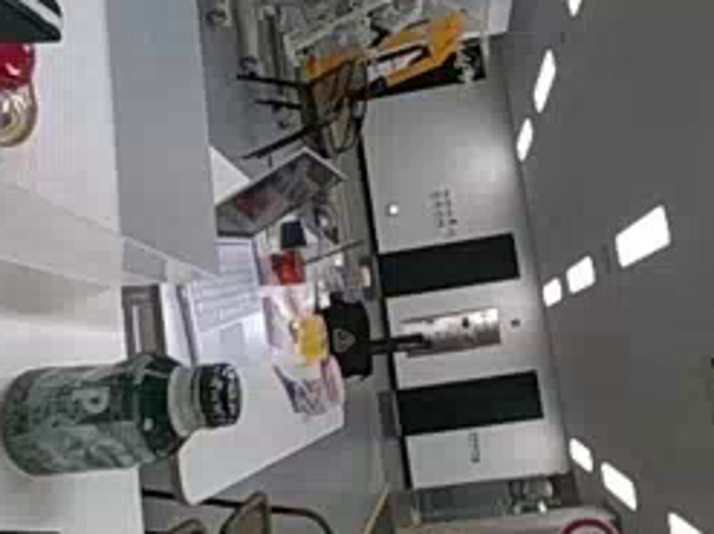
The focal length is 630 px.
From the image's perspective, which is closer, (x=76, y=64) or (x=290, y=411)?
(x=76, y=64)

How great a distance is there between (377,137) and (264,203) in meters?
6.96

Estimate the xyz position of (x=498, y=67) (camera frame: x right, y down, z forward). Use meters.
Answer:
(1.745, -2.453, 7.730)

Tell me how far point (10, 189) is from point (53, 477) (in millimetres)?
210

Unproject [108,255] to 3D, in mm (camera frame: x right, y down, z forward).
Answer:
(-158, -7, 403)

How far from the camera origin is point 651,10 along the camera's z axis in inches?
154.74

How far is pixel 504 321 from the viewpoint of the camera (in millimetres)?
7800

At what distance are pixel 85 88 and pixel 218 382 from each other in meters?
0.31

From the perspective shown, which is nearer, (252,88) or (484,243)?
(252,88)

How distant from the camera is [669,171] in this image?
398.8 cm

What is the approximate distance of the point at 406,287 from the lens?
306.32 inches

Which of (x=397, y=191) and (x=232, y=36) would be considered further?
(x=397, y=191)

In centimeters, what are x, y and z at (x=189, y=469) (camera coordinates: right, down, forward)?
(-22.6, 27.4, 84.4)

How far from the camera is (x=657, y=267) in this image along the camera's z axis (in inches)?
170.59

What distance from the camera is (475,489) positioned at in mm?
7882

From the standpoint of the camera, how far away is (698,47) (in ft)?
11.22

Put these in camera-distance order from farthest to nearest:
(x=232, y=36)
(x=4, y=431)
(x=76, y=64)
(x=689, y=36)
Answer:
(x=232, y=36) → (x=689, y=36) → (x=76, y=64) → (x=4, y=431)

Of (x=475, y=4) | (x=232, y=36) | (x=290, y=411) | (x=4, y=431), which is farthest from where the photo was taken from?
(x=475, y=4)

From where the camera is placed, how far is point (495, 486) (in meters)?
7.86

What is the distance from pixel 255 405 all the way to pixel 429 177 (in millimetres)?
6845

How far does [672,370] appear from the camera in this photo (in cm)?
432.2

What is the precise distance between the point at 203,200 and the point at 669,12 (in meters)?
4.01

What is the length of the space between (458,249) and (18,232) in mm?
7519
